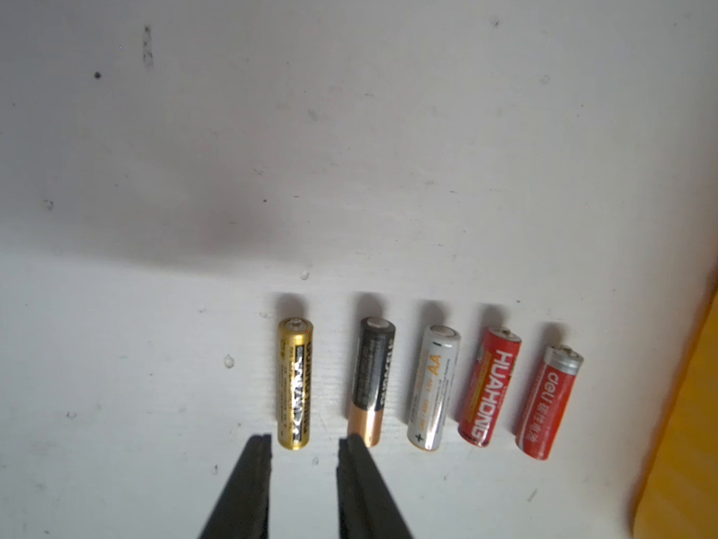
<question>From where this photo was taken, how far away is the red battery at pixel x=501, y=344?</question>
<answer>14 cm</answer>
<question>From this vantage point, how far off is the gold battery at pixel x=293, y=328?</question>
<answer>13 cm</answer>
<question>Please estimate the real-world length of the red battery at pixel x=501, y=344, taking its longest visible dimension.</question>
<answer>5 cm</answer>
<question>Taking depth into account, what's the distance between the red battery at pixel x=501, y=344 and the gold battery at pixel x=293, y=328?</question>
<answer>9 cm</answer>
